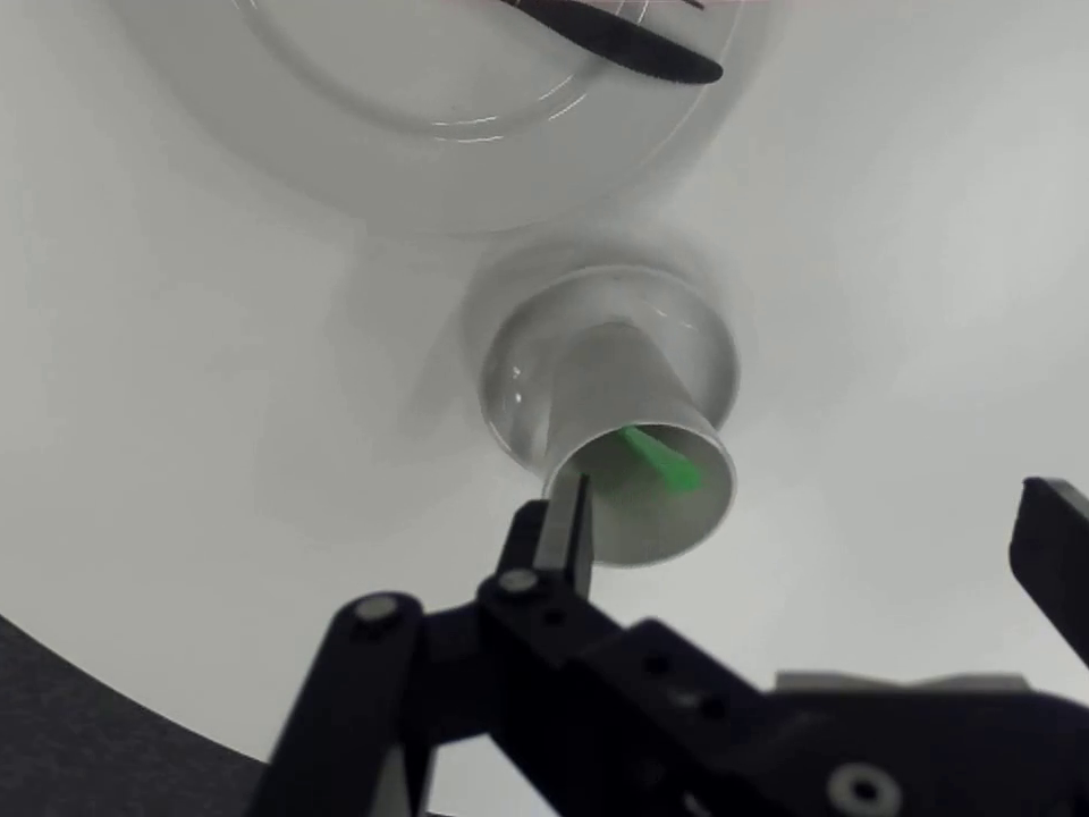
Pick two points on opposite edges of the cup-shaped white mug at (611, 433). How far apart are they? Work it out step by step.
True span ≈ 11.7 cm
Edges: (559, 357), (689, 547)
Span in the image = sqrt((689 - 559)^2 + (547 - 357)^2) = 230 px
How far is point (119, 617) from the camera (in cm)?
49.8
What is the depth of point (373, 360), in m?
0.44
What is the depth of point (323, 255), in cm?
40.2
